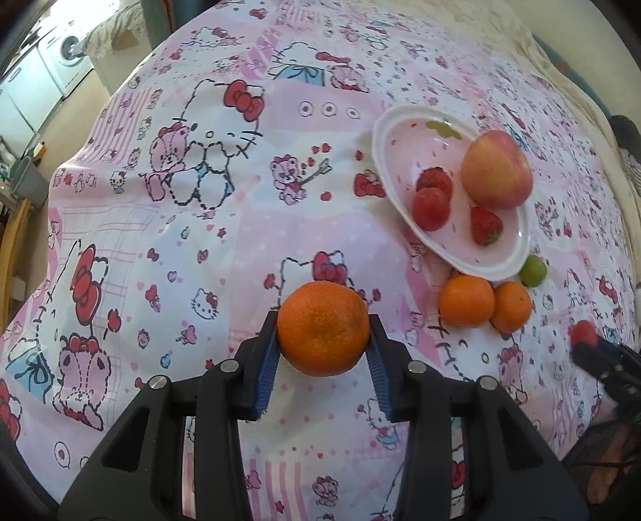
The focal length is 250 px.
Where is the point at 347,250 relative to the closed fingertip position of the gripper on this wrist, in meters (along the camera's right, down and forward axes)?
(0.017, -0.039, 0.028)

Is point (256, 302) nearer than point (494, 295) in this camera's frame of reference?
Yes

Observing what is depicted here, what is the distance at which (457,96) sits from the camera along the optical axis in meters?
0.267

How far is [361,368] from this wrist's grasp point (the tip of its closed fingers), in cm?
4.7

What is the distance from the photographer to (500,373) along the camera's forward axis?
151mm

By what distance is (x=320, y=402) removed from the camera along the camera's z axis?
13.2 cm

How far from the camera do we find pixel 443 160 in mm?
233

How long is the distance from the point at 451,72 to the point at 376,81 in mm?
202

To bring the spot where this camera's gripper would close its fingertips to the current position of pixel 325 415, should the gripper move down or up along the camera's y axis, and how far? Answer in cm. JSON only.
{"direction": "down", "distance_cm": 6.2}

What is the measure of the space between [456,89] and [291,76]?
262mm

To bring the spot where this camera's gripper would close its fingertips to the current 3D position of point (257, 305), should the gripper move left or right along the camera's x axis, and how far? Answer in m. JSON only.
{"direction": "left", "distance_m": 0.038}

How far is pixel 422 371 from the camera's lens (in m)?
0.073

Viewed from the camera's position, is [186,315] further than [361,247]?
No

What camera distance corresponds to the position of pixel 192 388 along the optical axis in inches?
2.63

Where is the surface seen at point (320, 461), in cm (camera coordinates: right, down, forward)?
(-0.1, 11.9, 10.8)

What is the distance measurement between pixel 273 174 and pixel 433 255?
0.142 meters

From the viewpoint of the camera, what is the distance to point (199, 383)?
0.064 metres

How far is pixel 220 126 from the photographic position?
0.585 feet

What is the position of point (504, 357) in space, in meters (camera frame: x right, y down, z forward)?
(0.159, 0.087, 0.158)

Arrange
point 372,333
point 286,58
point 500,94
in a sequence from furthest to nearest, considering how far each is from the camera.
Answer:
point 500,94, point 286,58, point 372,333

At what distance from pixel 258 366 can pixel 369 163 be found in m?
0.180

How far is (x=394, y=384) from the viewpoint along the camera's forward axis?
0.071 meters

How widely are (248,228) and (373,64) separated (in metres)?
0.284

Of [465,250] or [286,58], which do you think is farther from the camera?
[286,58]

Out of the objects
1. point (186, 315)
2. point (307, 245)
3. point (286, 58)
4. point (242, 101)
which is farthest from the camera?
point (286, 58)

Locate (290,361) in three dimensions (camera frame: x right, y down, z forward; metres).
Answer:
(-0.013, 0.045, 0.099)

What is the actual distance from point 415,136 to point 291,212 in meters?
0.163
